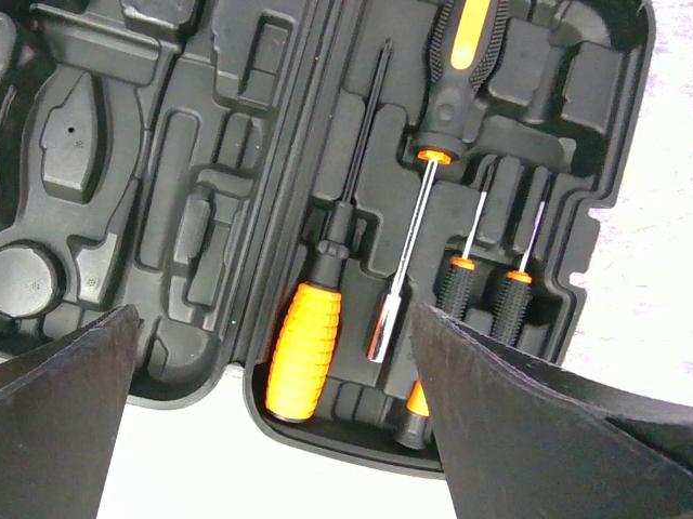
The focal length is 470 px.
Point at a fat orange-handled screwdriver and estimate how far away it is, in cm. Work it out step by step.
Pixel: (304, 350)
Edge pixels: (284, 420), (391, 45)
Span in pixels = √((391 - 284)² + (420 - 45)²) = 390 px
Physical span ≈ 18.3 cm
Depth = focal length × physical span / span in pixels = 470 × 18.3 / 390 = 22.1 cm
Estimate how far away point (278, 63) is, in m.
0.220
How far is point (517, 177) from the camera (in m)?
0.229
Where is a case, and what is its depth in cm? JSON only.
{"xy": [151, 123], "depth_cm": 22.8}
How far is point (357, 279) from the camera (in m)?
0.229
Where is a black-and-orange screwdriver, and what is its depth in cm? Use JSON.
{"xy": [454, 294], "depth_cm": 22.2}
